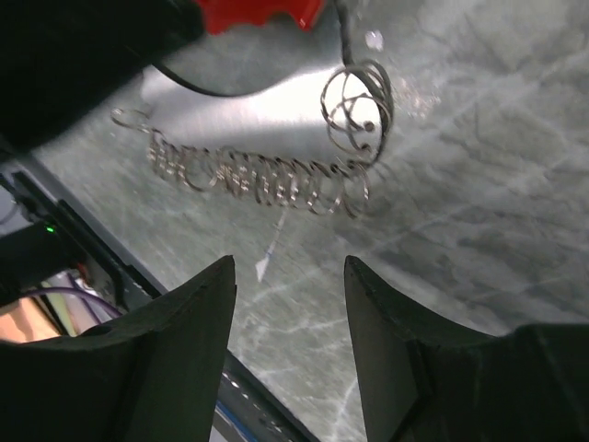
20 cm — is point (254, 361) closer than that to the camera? No
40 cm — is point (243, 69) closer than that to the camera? Yes
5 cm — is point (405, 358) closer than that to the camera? No
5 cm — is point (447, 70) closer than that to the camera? No
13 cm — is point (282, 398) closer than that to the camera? No
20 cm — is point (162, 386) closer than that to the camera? Yes
